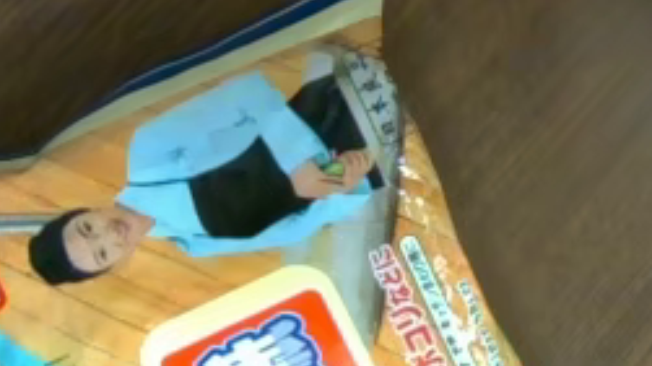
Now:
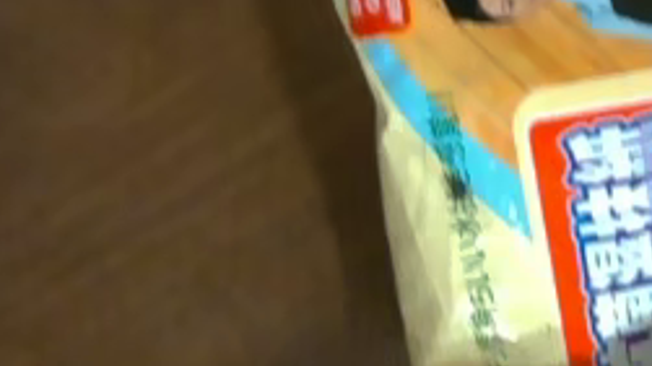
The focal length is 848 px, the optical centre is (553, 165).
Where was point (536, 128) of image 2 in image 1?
[167, 363]
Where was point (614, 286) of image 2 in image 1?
out of view
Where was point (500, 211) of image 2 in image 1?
out of view
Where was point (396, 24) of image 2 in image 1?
out of view
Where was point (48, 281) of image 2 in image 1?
out of view
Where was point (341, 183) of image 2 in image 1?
out of view
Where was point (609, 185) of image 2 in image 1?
out of view
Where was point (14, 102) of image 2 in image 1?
out of view
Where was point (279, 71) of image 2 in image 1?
out of view
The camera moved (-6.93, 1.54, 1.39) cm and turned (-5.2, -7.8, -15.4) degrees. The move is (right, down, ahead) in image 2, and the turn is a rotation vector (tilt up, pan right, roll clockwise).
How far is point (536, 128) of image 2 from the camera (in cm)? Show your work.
In image 1: (167, 363)
Lens distortion: small
With the camera's turn undone = (167, 363) rotated by (5.2, 7.8, 15.4) degrees = (276, 189)
Disparity in x = 276 - 536 = -260 px
Pixels from centre = 276 - 553 = -277 px
Depth = (focal length * move right - pixels from centre * move ahead) / disparity = (848 * (-6.93) - (-277) * 1.39) / (-260) = (-5876.64 - (-385.03)) / (-260) = -5491.61 / (-260) = 21.1 cm
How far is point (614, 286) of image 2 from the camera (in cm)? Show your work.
In image 1: out of view, so can't triangulate
Estimated depth ~ 22.4 cm
